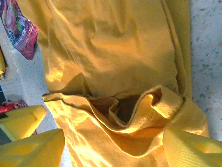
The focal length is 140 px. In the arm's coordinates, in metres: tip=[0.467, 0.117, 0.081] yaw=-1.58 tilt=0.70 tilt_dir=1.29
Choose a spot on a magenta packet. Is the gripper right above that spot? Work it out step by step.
Magenta packet: at (17, 28)
Going straight down, the gripper lands at: (129, 123)
Gap right in the picture ~ -0.255 m
Gap up in the picture ~ 0.092 m
Picture right, in the arm's axes = (cos(yaw), sin(yaw)) = (cos(-1.58), sin(-1.58)) = (-0.009, -1.000)
Picture up, in the arm's axes = (-sin(yaw), cos(yaw)) = (1.000, -0.009)
Move = gap right * picture right + gap up * picture up = -0.255 * (-0.009, -1.000) + 0.092 * (1.000, -0.009) = (0.094, 0.254) m
New position = tip + move = (0.467, 0.117) + (0.094, 0.254) = (0.561, 0.371) m
Distance to move = sqrt(0.094**2 + 0.254**2) = 0.271 m
Lined up (within 0.02 m)? 0.271 >= 0.02, so no
